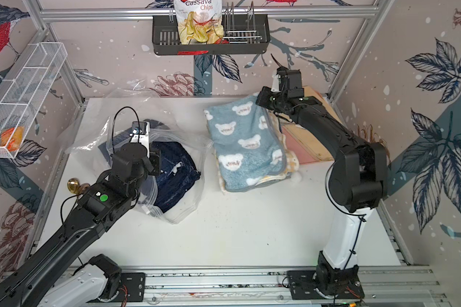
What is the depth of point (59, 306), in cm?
50.6
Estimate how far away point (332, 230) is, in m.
0.627
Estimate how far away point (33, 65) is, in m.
0.890
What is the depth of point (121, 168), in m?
0.530
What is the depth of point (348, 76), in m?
1.157
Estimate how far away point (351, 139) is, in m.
0.565
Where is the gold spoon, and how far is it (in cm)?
(71, 183), 94.2 cm
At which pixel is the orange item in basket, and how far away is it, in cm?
(12, 139), 67.3 cm
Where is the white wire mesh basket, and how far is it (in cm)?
(5, 126), 73.2 cm
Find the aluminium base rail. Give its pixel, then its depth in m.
(364, 286), 0.751 m
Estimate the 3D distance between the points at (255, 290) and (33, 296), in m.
0.586
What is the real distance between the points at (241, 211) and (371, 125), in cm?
60.7
